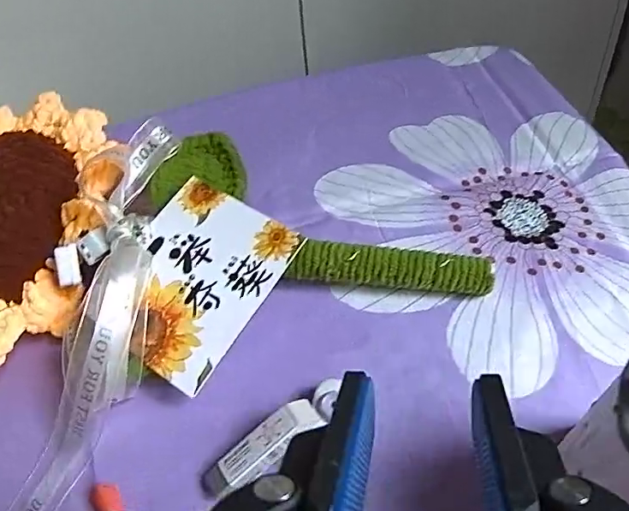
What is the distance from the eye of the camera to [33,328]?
29.3 centimetres

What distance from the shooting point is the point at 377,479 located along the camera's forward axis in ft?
0.783

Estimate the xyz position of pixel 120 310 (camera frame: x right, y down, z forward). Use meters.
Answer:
(-0.101, 0.027, 0.258)

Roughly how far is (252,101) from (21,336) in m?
0.265

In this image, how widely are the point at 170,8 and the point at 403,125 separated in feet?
1.160

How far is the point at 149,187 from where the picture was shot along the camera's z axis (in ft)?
1.093

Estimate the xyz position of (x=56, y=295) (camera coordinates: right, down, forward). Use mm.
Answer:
(-161, 24, 298)

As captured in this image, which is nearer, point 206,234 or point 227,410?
point 227,410

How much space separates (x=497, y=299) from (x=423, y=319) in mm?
47

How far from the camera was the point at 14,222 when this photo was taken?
0.292 m

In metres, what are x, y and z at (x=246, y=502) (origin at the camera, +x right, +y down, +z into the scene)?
(-0.013, 0.042, 0.083)

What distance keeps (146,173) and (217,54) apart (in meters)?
0.362

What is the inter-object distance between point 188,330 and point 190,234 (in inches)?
2.36

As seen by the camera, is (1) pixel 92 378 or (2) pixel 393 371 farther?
(2) pixel 393 371

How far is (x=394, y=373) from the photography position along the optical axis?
274 millimetres

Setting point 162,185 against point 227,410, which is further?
point 162,185

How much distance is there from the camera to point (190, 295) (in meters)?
0.288

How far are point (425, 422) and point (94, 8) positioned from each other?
0.568 meters

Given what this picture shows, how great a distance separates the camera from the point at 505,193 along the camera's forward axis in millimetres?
341

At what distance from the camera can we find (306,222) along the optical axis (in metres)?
0.348

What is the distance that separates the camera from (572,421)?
0.791 ft

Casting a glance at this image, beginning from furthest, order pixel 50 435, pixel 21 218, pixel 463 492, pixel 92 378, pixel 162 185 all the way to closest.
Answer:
pixel 162 185
pixel 21 218
pixel 50 435
pixel 92 378
pixel 463 492

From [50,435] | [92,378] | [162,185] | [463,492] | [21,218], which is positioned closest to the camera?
[463,492]
